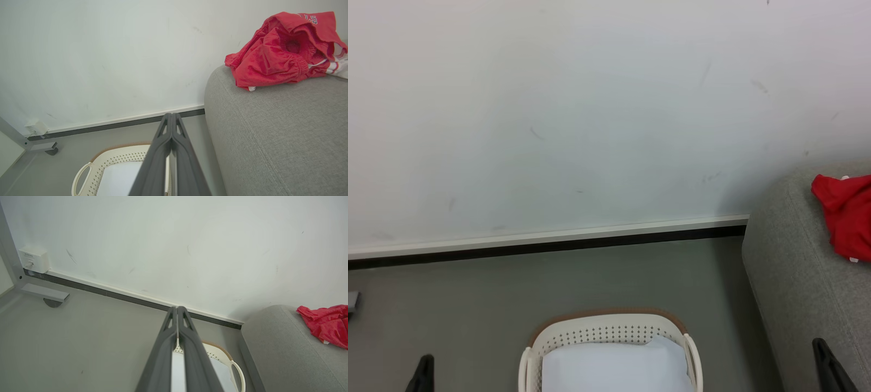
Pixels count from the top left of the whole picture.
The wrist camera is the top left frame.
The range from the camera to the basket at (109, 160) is 518 mm.
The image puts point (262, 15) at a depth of 464 mm.
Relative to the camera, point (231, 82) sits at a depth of 345 mm.
